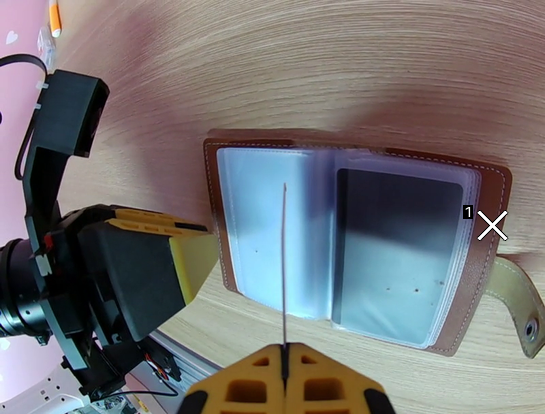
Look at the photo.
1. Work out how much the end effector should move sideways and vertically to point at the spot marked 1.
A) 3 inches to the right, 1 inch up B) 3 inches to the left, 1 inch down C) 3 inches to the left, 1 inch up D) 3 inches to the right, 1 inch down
A
